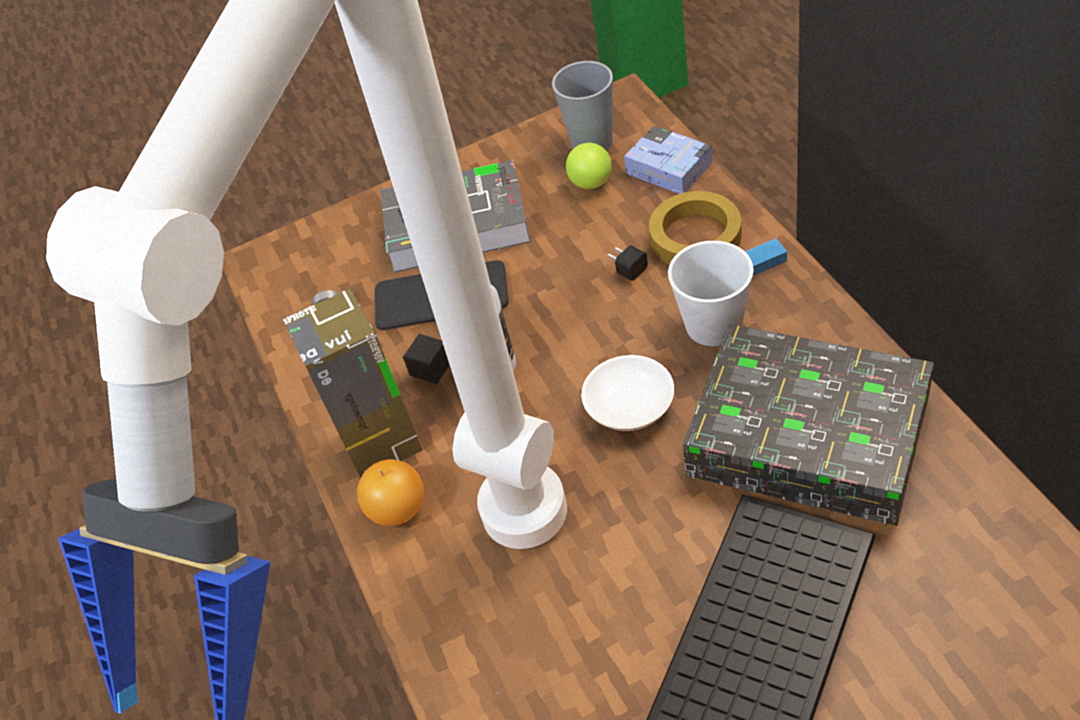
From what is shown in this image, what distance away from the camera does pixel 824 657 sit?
102.7 cm

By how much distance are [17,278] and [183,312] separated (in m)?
2.297

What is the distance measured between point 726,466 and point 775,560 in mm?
105

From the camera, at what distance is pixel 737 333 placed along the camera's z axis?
3.999 feet

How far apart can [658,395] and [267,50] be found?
2.240ft

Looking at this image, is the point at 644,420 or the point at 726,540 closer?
the point at 726,540

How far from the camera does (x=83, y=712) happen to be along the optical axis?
198.3 centimetres

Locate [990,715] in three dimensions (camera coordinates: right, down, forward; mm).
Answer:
(378, 298, 986)

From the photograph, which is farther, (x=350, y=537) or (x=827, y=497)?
(x=350, y=537)

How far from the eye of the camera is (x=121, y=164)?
294.3 centimetres

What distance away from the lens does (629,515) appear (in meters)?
1.166

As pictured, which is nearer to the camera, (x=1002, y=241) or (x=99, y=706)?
(x=1002, y=241)

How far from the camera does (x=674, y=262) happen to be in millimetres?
1257

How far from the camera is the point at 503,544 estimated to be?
116.0 cm

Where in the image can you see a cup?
(709, 282)

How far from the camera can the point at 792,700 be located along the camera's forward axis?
1.004 meters

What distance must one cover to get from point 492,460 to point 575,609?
0.169 meters

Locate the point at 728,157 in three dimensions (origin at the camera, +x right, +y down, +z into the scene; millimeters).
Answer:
(418, -450, 2608)

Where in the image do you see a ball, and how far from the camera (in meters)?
(588, 165), 1.436 meters
